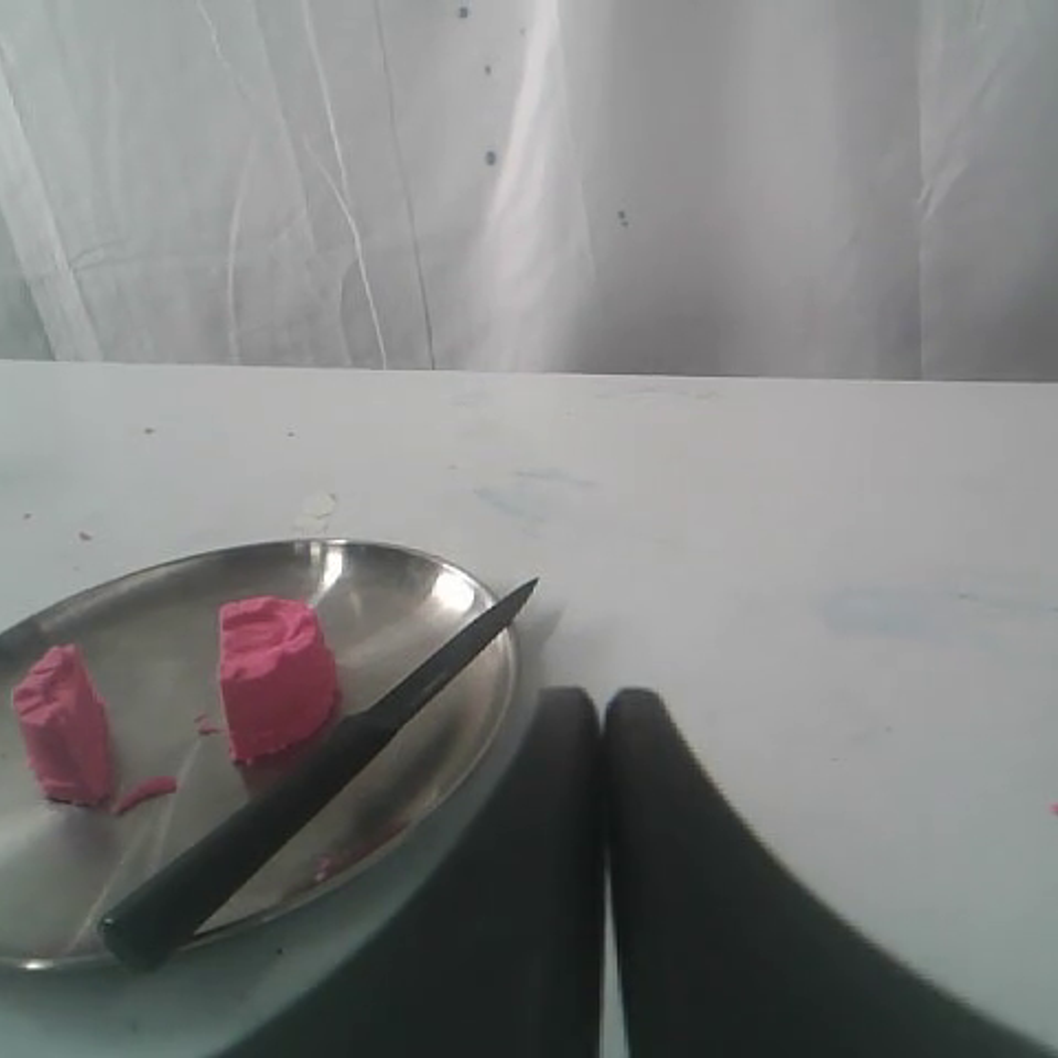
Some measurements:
Input: From this photo, how wide is the pink dough at pixel column 276, row 655?
Output: About 4.9 centimetres
Input: Roughly how far is the knife at pixel column 157, row 915 from the pink dough at pixel column 276, row 655 in the actual scene?
Output: About 12.3 centimetres
Input: How far back from the lens is the knife?
Output: About 32.0 centimetres
Input: Can you tell how far the pink dough at pixel column 276, row 655 is from the camera?
Output: About 42.8 centimetres
